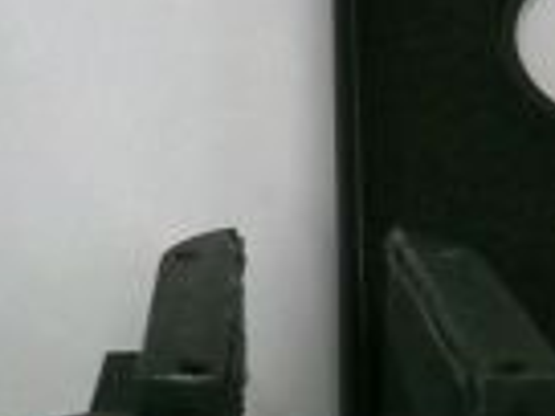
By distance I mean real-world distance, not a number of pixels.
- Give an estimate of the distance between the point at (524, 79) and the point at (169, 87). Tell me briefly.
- Best guess: 0.055 metres.
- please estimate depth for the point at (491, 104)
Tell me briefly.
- 0.136 metres.
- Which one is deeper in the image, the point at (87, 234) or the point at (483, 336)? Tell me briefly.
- Looks like the point at (87, 234).
